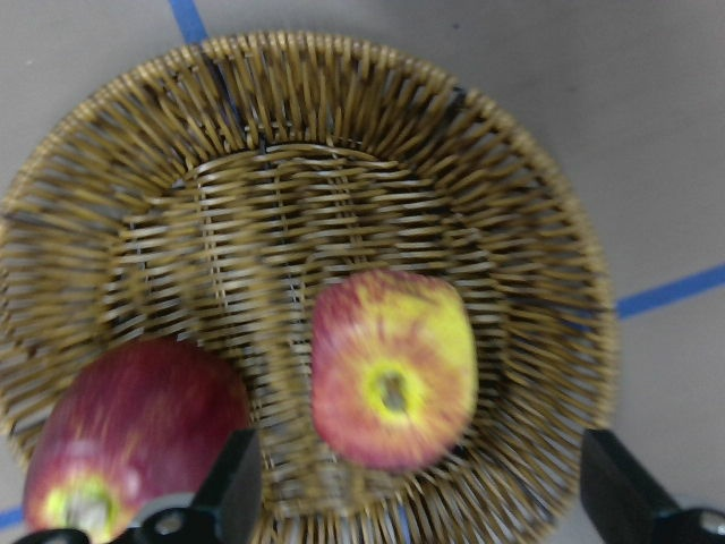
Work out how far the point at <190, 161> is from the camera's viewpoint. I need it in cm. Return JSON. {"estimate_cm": 20.4}
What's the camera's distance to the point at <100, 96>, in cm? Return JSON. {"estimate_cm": 17.7}
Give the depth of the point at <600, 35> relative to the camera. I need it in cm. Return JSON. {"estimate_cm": 20.4}
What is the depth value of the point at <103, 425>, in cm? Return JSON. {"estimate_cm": 16.5}
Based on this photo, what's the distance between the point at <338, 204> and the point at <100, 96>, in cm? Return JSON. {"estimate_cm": 9.1}
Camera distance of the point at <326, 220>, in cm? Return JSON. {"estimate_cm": 21.1}
